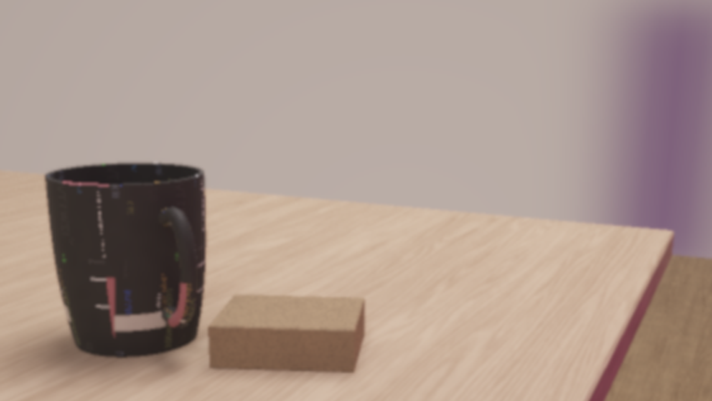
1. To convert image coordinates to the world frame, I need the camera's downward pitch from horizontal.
10 degrees.
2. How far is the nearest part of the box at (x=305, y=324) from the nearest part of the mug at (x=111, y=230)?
1 cm.
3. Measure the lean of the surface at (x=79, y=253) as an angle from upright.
2 degrees.
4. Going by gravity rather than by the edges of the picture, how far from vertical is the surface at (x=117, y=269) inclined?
3 degrees.
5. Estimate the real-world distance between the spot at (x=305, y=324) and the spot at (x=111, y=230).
12 cm.
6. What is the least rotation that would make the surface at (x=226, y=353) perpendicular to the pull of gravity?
90 degrees.
